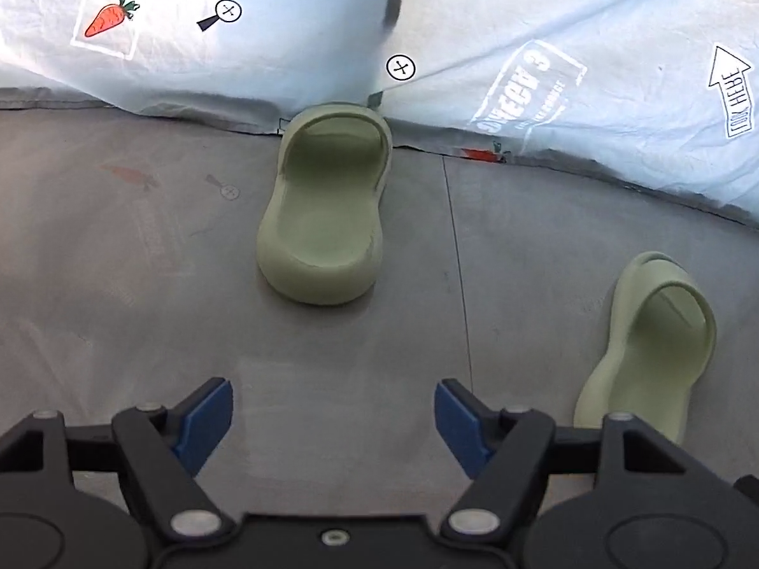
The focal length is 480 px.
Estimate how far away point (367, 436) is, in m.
0.290
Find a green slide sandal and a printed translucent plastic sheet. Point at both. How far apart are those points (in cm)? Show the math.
Green slide sandal: pixel (319, 233), depth ≈ 36.1 cm
Printed translucent plastic sheet: pixel (623, 4), depth ≈ 35.9 cm
Difference across the image ≈ 38.4 cm
Depth difference = 36.1 - 35.9 = 0.2 cm
Straight-line distance = √(difference across the image² + depth difference²) = √(38.4² + 0.2²) = 38.4 cm
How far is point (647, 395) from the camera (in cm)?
29.7
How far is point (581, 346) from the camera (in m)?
0.357
